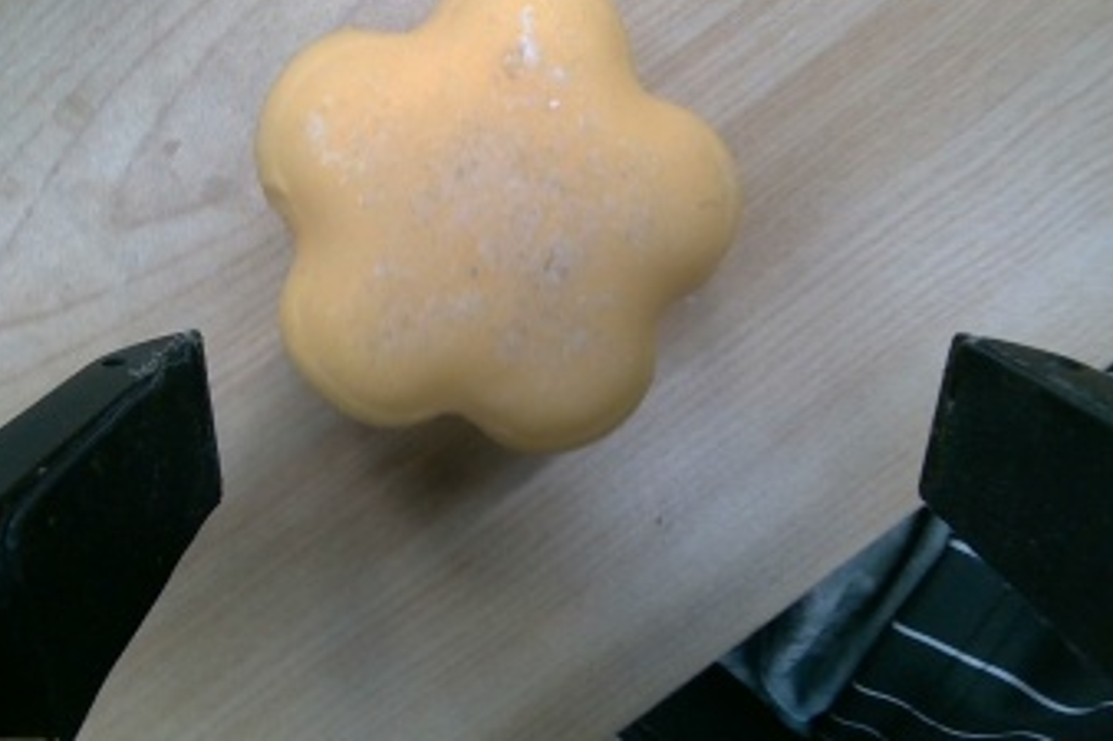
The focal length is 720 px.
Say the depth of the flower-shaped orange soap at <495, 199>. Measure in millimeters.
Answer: Estimated at 85 mm.
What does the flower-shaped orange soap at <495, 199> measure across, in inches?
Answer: It's about 2.4 in across.
